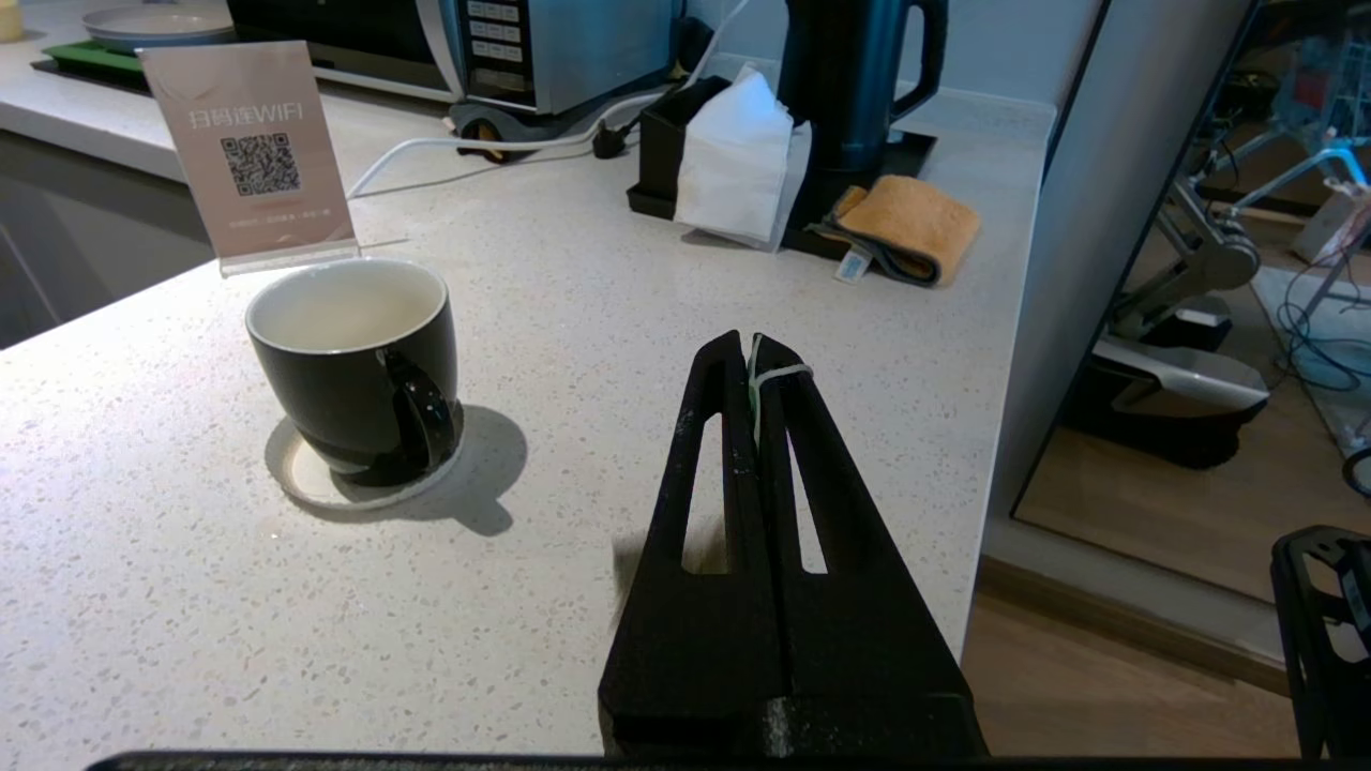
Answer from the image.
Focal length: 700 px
In this picture, the cup is positioned, with respect to the black kettle, to the left.
toward the cup, the camera-relative depth direction for the black kettle: closer
In image terms, the vertical direction the cup must move to reach the black kettle is up.
